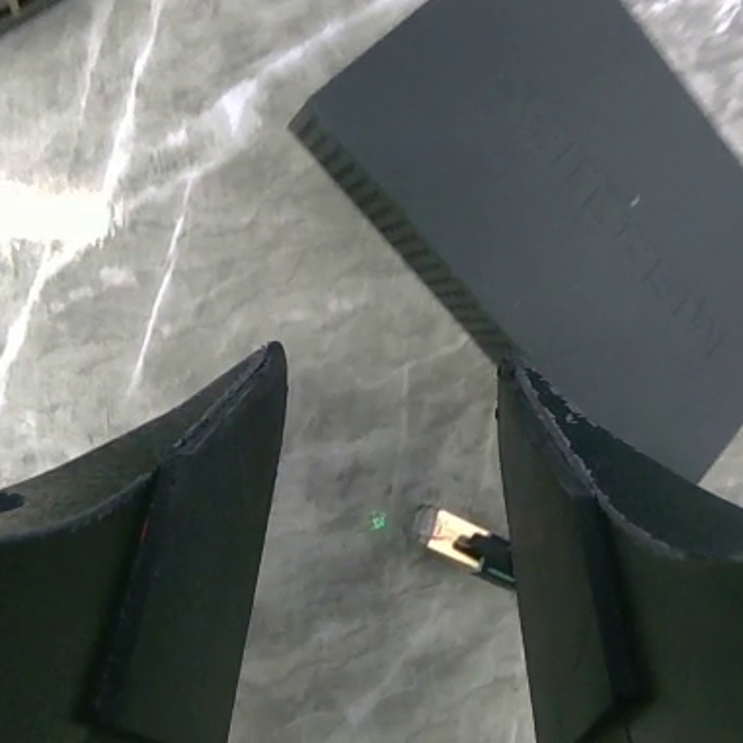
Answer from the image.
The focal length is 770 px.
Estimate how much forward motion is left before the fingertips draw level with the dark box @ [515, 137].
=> 8.4 cm.
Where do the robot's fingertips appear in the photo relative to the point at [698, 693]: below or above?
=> Above.
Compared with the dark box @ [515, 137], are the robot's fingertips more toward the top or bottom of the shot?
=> Bottom.
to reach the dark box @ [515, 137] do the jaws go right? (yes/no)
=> Yes.
